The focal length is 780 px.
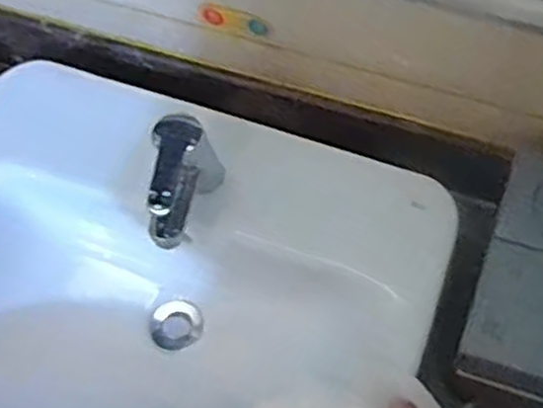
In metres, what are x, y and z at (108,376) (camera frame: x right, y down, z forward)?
(-0.170, 0.183, 0.858)

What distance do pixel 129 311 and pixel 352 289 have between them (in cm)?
25.3

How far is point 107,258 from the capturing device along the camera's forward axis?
90.6cm

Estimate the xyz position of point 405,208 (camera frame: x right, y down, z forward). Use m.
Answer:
(0.139, 0.005, 0.800)

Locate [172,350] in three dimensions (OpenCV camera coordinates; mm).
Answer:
(-107, 162, 885)

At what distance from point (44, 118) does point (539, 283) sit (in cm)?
57.5

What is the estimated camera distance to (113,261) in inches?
35.64

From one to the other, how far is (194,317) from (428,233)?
28.6cm

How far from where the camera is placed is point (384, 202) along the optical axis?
2.667 ft

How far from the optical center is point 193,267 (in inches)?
35.50

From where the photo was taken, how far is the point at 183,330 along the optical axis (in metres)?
0.892

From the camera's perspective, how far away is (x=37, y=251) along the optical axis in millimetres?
881

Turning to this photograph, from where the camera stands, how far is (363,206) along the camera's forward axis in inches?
32.41

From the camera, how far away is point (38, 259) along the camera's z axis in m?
0.878

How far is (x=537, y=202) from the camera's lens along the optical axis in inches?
29.06

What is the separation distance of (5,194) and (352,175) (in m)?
0.372
